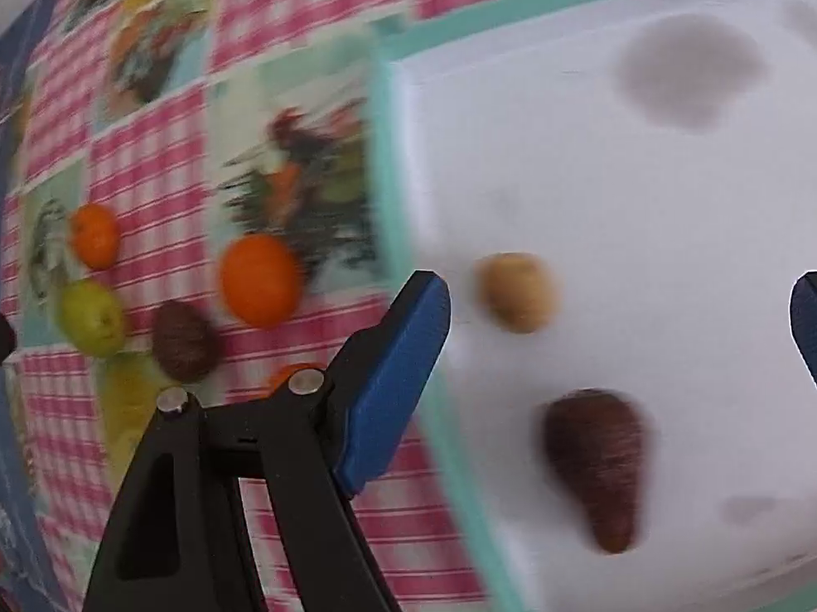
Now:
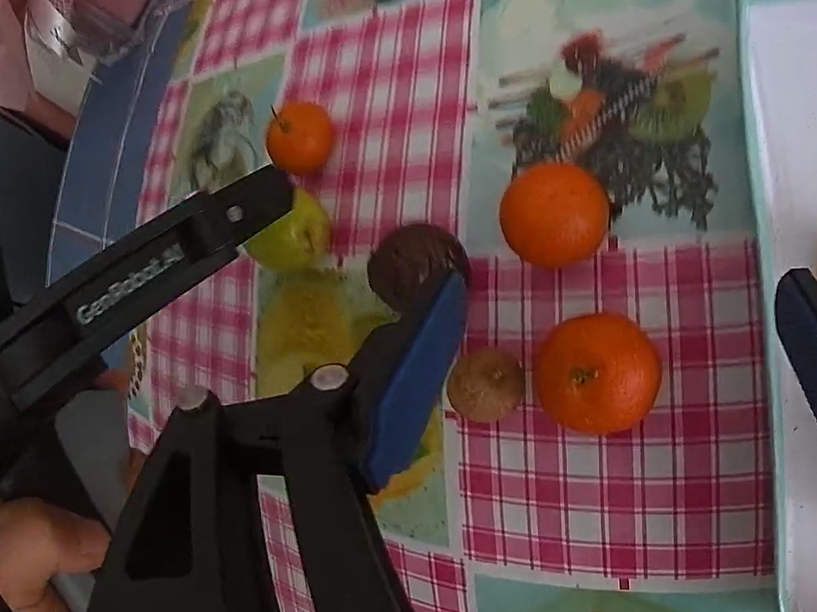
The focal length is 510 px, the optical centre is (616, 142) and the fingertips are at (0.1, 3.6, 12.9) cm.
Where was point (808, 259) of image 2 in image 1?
[459, 298]
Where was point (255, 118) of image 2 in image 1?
[69, 222]
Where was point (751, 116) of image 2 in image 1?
[391, 171]
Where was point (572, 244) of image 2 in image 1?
[266, 308]
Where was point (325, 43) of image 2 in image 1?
[109, 145]
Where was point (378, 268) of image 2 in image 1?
[152, 344]
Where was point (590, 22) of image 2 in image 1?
[289, 98]
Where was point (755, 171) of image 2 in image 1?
[391, 224]
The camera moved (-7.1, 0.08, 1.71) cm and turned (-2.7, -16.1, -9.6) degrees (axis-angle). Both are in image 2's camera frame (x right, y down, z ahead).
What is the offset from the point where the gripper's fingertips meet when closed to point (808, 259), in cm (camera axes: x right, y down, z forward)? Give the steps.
Match in image 1: (459, 298)
Lens distortion: too large to triangulate
Depth ≈ 15.7 cm
Right of the camera ≈ 6.3 cm
Down from the camera ≈ 3.9 cm
Offset = (right, down, depth) − fingertips = (6.3, 3.9, 15.7) − (0.1, 3.6, 12.9) = (6.2, 0.3, 2.8) cm
Between the fingers? no
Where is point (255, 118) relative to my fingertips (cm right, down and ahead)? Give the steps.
Match in image 1: (69, 222)
Lens distortion: too large to triangulate
Depth ≈ 23.8 cm
Right of the camera ≈ -20.7 cm
Down from the camera ≈ -1.4 cm
Offset = (right, down, depth) − fingertips = (-20.7, -1.4, 23.8) − (0.1, 3.6, 12.9) = (-20.8, -5.0, 10.9) cm
Between the fingers? no
